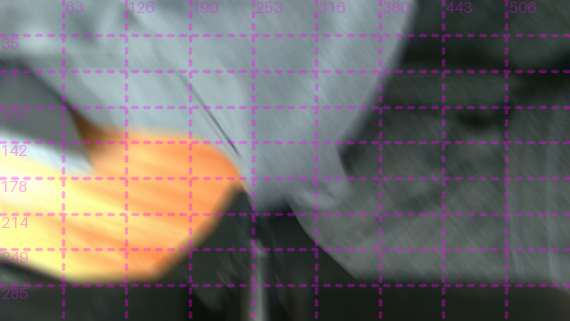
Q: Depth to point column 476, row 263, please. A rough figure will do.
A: 18 centimetres.
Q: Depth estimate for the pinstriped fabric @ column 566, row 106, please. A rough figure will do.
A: Around 13 centimetres.
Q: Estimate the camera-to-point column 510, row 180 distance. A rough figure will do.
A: Approximately 15 centimetres.
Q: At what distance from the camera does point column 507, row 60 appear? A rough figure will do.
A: About 14 centimetres.
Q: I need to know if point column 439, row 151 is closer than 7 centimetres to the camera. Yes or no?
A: no
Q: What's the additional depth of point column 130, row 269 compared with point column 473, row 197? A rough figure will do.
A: Around 12 centimetres deeper.
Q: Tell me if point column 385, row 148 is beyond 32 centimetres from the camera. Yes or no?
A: no
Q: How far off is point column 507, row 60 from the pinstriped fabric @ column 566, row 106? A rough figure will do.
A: Best guess: 2 centimetres.
